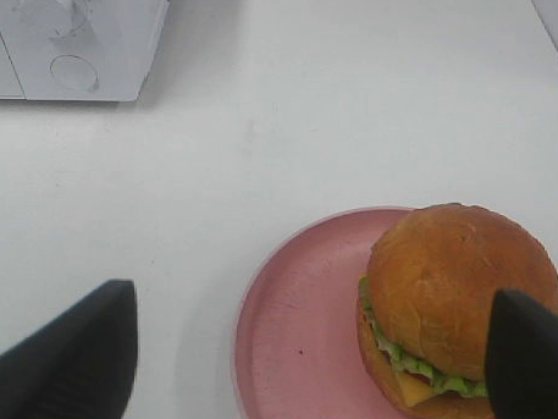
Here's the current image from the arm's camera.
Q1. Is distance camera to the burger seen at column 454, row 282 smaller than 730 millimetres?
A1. Yes

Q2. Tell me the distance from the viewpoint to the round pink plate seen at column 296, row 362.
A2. 377 millimetres

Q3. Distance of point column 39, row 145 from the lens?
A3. 508 millimetres

